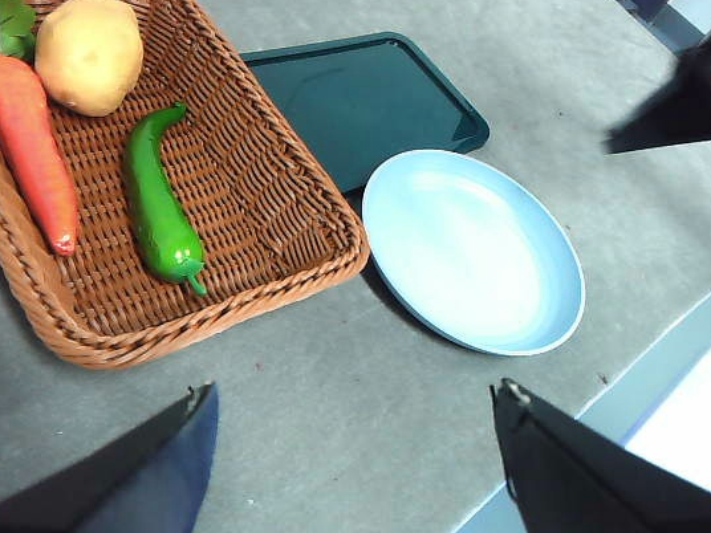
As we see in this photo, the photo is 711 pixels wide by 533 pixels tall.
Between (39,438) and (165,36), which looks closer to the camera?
(39,438)

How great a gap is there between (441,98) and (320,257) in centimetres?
30.1

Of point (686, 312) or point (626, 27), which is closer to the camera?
point (686, 312)

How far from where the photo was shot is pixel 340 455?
1.171 feet

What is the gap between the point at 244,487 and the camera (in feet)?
1.07

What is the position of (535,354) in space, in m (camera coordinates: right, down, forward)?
(0.140, 0.069, 0.466)

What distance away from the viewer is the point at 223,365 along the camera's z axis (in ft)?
1.19

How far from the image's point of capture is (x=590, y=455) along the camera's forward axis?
0.307ft

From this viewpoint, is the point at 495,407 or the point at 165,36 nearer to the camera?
the point at 495,407

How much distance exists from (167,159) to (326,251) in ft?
0.43

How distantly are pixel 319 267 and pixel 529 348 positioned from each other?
0.20 meters

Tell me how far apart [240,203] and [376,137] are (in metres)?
0.17

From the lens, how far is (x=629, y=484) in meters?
0.09

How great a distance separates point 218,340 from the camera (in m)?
0.37

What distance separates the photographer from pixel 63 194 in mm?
343

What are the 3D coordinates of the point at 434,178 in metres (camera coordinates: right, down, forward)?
(0.070, -0.078, 0.535)

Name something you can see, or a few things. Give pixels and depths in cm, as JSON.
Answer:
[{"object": "wicker basket", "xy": [311, 244], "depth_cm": 39.4}]

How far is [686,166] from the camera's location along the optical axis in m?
0.74
